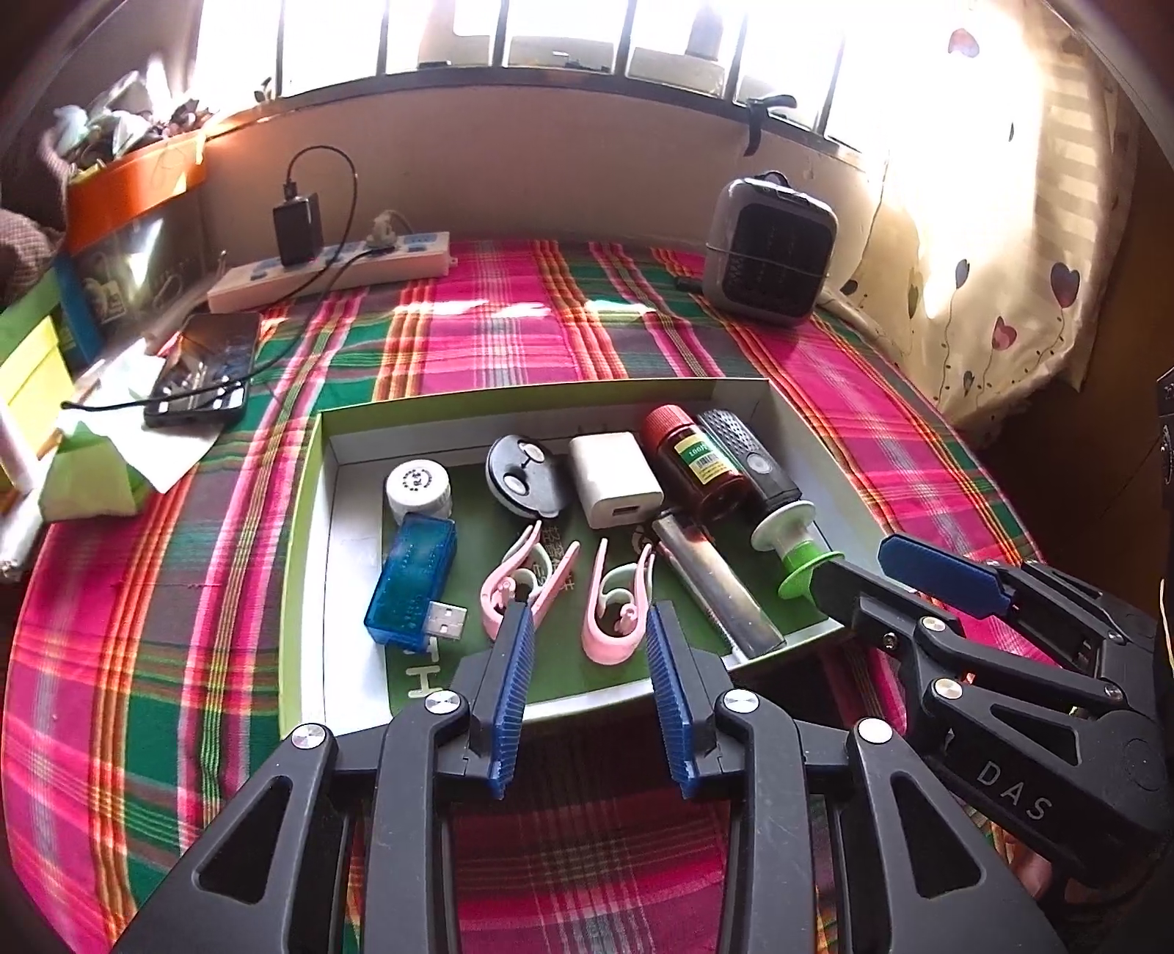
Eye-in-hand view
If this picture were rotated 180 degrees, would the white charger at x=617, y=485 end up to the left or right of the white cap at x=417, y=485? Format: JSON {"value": "left"}
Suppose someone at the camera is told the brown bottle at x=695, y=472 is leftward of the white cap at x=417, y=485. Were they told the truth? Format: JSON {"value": "no"}
